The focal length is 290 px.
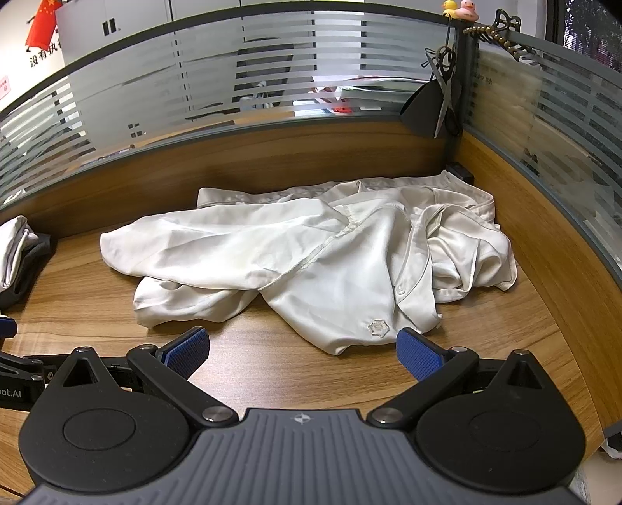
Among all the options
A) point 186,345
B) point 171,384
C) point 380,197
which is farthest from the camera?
point 380,197

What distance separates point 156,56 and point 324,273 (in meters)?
0.43

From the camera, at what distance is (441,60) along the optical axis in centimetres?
37.8

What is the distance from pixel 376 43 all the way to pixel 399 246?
0.34 metres

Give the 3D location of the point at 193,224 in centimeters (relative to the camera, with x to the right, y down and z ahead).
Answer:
(-17.4, -5.9, 44.3)

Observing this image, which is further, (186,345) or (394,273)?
(394,273)

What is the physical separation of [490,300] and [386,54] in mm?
420

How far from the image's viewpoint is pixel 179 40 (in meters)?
0.33

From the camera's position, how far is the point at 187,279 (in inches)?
14.42

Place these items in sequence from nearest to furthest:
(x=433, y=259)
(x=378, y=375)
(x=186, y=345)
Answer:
(x=186, y=345), (x=378, y=375), (x=433, y=259)

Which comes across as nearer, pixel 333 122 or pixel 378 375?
pixel 378 375

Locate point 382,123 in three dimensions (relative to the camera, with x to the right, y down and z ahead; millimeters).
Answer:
(145, -249, 473)

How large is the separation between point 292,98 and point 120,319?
44.2cm

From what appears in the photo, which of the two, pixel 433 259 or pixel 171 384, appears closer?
pixel 171 384

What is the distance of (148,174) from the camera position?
0.47m

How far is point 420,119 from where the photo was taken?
459 millimetres

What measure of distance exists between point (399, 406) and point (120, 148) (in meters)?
0.57

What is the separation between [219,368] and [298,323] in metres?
0.10

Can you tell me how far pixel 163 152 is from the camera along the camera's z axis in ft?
1.48

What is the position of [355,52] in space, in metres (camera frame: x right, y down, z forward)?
(0.086, -0.342, 0.383)

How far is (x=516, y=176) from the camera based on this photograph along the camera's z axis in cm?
35.6

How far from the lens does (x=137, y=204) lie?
50.8 cm

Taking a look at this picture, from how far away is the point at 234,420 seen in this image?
0.06 metres
